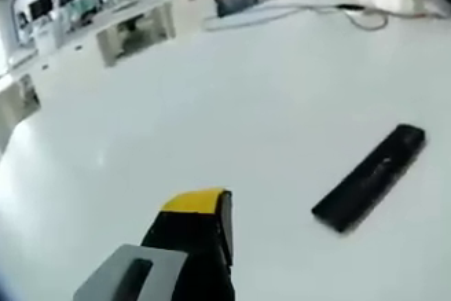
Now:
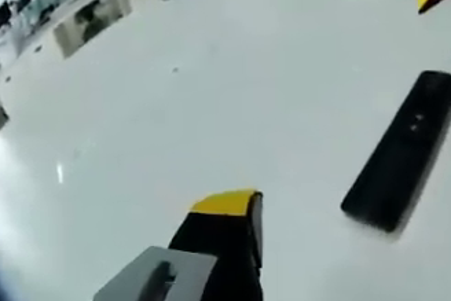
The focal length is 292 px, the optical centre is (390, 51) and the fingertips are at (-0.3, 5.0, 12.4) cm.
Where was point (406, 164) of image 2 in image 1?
[368, 190]
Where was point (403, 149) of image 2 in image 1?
[367, 180]
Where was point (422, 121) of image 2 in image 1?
[388, 163]
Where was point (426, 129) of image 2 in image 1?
[390, 168]
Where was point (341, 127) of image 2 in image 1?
[330, 158]
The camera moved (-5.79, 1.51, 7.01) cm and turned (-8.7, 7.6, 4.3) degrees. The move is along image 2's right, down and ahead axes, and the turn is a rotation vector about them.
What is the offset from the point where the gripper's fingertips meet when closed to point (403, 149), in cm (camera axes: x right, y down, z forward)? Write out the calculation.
In image 1: (367, 180)
Lens distortion: large, but it has little effect on this depth
Corrected for the turn = (367, 180) rotated by (8.7, -7.6, -4.3) degrees = (338, 134)
Disparity in x = 338 - 403 = -65 px
Pixels from centre = 338 - 390 = -52 px
Depth = (focal length * move right - pixels from centre * move ahead) / disparity = (292 * (-5.79) - (-52) * 7.01) / (-65) = (-1690.68 - (-364.52)) / (-65) = -1326.16 / (-65) = 20.4 cm
Right of the camera ~ 0.9 cm
Down from the camera ~ 7.1 cm
From the fingertips = (right, down, depth) - fingertips = (0.9, 7.1, 20.4) - (-0.3, 5.0, 12.4) = (1.2, 2.1, 8.0) cm
If I closed now, would that point be between the fingertips? no
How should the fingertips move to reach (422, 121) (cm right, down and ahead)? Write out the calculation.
In image 1: (388, 163)
Lens distortion: small
Corrected for the turn = (388, 163) rotated by (8.7, -7.6, -4.3) degrees = (356, 116)
Disparity in x = 356 - 422 = -66 px
Pixels from centre = 356 - 390 = -34 px
Depth = (focal length * move right - pixels from centre * move ahead) / disparity = (292 * (-5.79) - (-34) * 7.01) / (-66) = (-1690.68 - (-238.34)) / (-66) = -1452.34 / (-66) = 22.0 cm
Right of the camera ~ 2.5 cm
Down from the camera ~ 5.4 cm
From the fingertips = (right, down, depth) - fingertips = (2.5, 5.4, 22.0) - (-0.3, 5.0, 12.4) = (2.8, 0.4, 9.6) cm
If I closed now, would that point be between the fingertips? no
